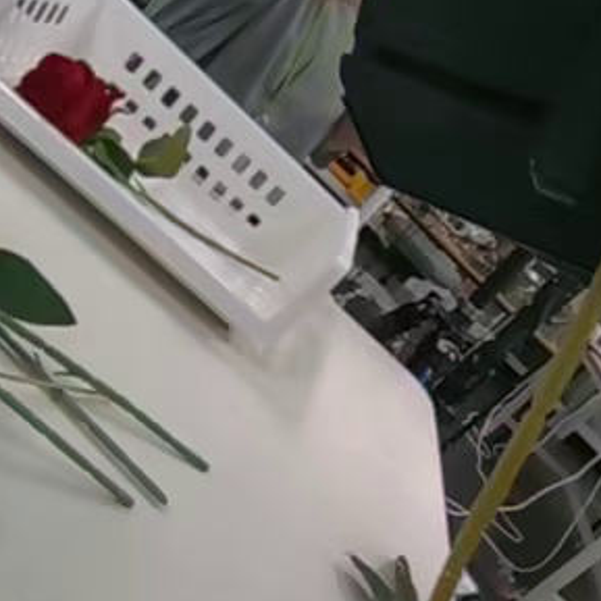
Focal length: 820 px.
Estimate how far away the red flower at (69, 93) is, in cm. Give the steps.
Physical span ~ 5.4 cm
Edges: (47, 120), (90, 69)
Apparent span = sqrt((90 - 47)**2 + (120 - 69)**2) = 67 px
Distance = focal length * physical span / apparent span = 820 * 5.4 / 67 = 66.1 cm
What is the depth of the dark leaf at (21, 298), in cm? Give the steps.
Physical span ~ 2.7 cm
Edges: (8, 312), (42, 278)
Apparent span = sqrt((42 - 8)**2 + (312 - 278)**2) = 48 px
Distance = focal length * physical span / apparent span = 820 * 2.7 / 48 = 46.1 cm
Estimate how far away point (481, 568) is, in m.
2.933
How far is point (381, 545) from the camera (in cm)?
64.9
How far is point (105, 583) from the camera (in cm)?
39.5
